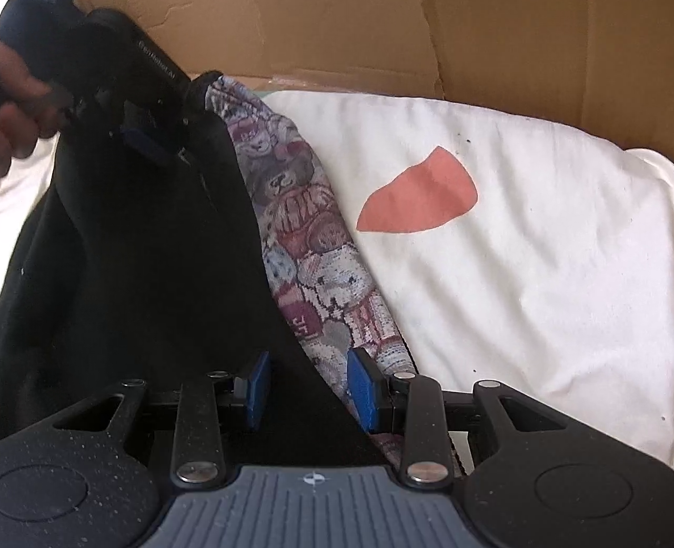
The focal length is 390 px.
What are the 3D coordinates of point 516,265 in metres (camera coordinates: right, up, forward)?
(0.088, 0.004, 0.179)

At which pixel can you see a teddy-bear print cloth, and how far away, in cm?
[320, 267], 19.3 cm

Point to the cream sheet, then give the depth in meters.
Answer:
(557, 251), 0.175 meters

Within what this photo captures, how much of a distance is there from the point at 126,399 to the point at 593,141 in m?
0.269

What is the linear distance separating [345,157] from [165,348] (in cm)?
16.8

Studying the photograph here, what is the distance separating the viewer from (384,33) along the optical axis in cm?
28.0

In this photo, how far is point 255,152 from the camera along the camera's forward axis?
0.857ft

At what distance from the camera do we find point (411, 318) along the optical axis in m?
0.176

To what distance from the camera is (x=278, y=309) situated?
0.175 metres

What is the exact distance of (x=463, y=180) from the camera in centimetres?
21.8

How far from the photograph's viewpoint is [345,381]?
0.478 feet

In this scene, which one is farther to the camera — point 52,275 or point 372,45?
point 372,45

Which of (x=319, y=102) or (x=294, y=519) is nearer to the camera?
(x=294, y=519)

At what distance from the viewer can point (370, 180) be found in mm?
237

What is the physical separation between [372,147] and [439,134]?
4.6 cm

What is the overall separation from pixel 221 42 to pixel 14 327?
1.324 ft

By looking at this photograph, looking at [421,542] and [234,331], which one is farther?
[234,331]

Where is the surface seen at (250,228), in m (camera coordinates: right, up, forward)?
(-0.048, 0.025, 0.216)

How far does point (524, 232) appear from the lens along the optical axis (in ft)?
0.616
